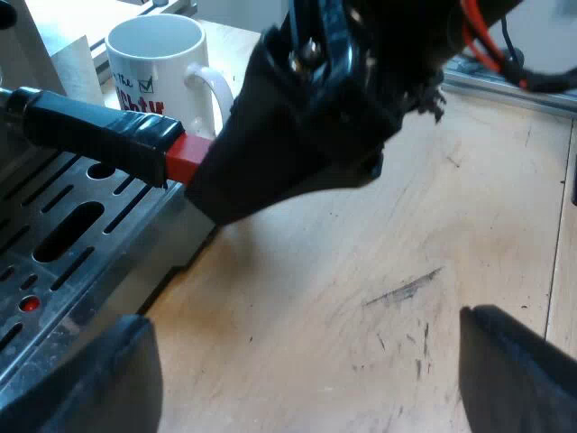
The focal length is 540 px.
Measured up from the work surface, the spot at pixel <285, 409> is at 0 cm.
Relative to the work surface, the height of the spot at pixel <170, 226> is 5 cm.
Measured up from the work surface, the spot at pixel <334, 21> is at 24 cm.
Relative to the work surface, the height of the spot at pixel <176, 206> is 5 cm.
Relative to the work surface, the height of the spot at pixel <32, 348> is 6 cm.
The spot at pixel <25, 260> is 6 cm above the work surface.
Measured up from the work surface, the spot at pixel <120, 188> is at 6 cm.
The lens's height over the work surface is 30 cm.
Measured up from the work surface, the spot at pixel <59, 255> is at 5 cm.
